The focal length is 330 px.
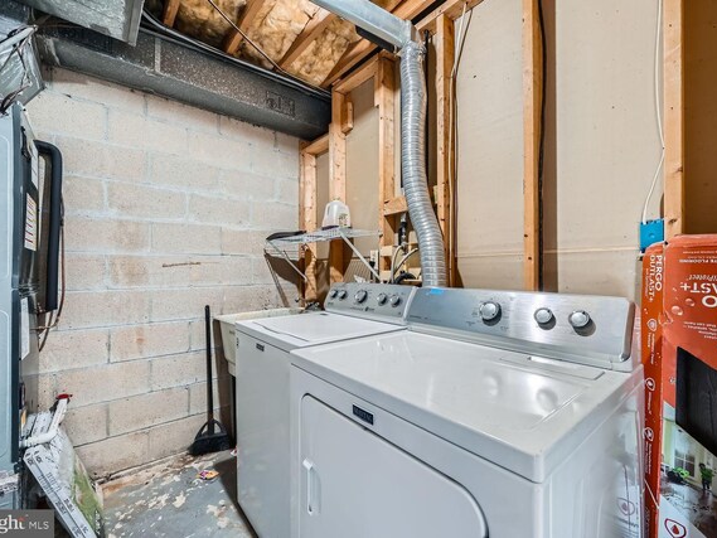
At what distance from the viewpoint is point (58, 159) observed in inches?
66.5

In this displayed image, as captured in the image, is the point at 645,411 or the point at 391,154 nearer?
the point at 645,411

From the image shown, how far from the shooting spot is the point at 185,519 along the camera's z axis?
1.64 metres

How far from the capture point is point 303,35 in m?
1.94

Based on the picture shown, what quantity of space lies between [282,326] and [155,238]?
4.05ft

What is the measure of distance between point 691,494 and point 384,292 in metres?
1.15

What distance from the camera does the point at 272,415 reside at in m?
1.24

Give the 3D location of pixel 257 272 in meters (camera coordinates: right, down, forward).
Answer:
(-0.73, 0.03, 2.48)

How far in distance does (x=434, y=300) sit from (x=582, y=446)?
766 mm

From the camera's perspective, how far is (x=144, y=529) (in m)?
1.59

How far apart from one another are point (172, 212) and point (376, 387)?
6.46 ft

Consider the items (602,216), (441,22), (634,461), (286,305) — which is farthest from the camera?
(286,305)

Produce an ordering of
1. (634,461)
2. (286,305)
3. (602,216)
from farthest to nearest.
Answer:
(286,305), (602,216), (634,461)

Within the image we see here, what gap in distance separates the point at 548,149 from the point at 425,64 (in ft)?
3.03

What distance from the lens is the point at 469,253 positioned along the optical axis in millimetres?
1664

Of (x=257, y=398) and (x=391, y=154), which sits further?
(x=391, y=154)

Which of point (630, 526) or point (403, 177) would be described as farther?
point (403, 177)

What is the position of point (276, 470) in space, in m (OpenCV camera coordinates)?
(-0.30, 0.74, 1.24)

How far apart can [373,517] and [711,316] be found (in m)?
0.94

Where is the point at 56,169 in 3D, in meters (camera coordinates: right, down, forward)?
(-1.47, -0.48, 1.69)

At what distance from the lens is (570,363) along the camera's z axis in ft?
3.03

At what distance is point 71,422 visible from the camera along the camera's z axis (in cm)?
187

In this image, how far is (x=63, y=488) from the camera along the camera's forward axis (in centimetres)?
141
